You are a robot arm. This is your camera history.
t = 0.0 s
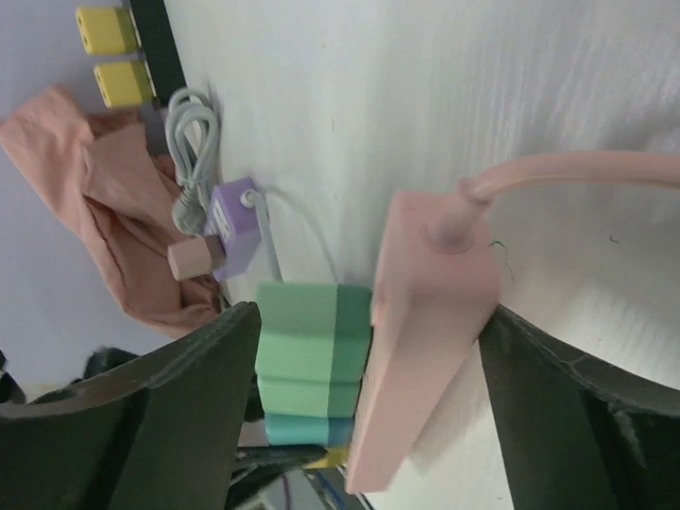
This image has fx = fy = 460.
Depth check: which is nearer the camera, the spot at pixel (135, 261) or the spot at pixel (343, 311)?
The spot at pixel (343, 311) is nearer the lens.
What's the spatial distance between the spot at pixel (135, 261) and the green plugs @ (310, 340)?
That's roughly 51.1 centimeters.
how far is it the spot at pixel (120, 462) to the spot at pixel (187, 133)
Approximately 42.7 centimeters.
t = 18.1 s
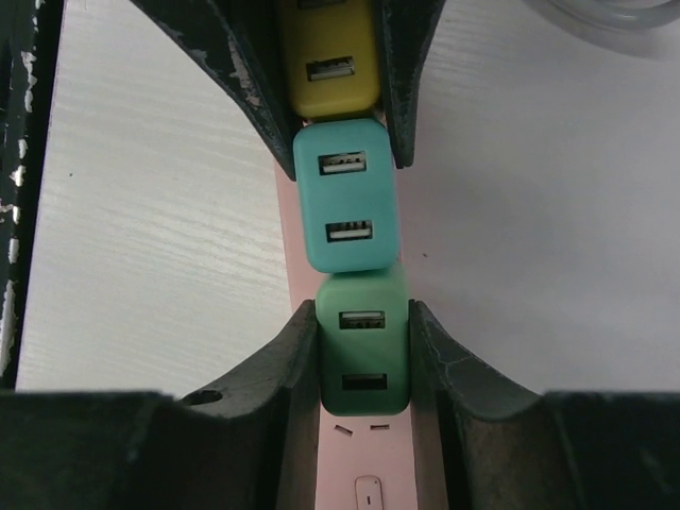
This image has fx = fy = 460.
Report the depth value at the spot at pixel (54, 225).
Depth: 21.4 centimeters.
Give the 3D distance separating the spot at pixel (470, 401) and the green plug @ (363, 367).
That's roughly 5.7 centimeters.
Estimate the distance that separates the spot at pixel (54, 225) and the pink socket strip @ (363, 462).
Roughly 17.0 centimeters in a straight line.
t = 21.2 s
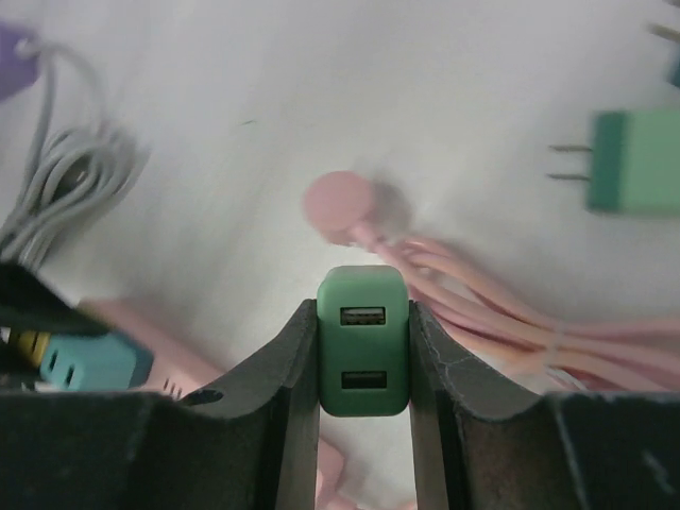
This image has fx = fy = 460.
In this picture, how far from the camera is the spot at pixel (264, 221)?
It's 30.0 centimeters away.
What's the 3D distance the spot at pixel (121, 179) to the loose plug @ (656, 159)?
About 34.4 centimeters apart.
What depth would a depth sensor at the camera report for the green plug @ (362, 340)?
12.5 centimeters from the camera.
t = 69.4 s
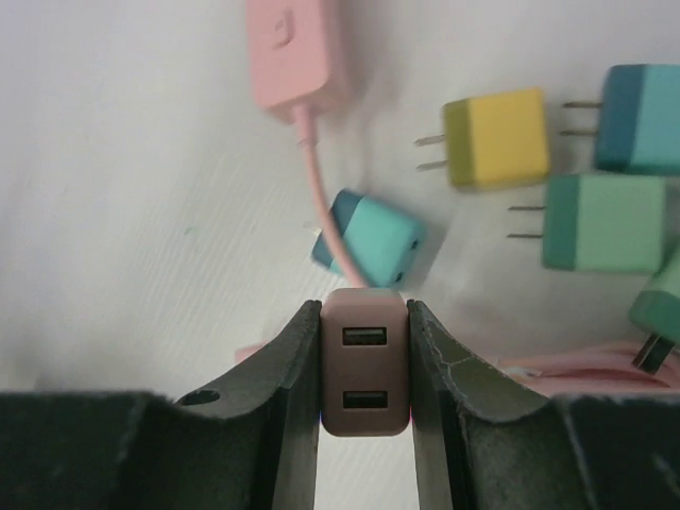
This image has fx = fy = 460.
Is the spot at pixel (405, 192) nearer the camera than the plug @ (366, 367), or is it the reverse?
Looks like the plug @ (366, 367).
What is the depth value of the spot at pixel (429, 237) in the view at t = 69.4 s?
The spot at pixel (429, 237) in the view at t = 69.4 s sits about 23.7 centimeters away.
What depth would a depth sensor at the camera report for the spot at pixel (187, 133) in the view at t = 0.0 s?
The depth is 45.5 centimeters.
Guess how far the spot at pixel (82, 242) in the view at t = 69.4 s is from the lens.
Roughly 34.7 centimeters.
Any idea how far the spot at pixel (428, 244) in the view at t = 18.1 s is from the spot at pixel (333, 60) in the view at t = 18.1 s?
I get 9.7 centimeters.
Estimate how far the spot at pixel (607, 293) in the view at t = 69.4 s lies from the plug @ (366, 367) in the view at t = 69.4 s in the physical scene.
About 13.4 centimeters.
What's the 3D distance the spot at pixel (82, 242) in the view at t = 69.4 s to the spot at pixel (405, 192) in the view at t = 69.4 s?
Approximately 24.7 centimeters.
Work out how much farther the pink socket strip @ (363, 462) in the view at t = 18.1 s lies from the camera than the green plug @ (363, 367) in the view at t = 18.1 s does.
by 5.2 centimeters
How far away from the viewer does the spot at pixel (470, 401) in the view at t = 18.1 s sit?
Roughly 6.9 centimeters.
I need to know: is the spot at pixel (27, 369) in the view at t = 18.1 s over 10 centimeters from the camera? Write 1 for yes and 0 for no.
1
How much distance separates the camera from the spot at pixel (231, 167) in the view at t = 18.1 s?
Estimated at 19.9 centimeters.
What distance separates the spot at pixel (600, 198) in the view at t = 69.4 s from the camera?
Maybe 17.9 centimeters.
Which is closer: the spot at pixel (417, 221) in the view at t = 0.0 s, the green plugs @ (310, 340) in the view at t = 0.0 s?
The spot at pixel (417, 221) in the view at t = 0.0 s sits closer.
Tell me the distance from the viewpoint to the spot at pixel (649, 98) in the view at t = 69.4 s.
Looks like 17.3 centimeters.
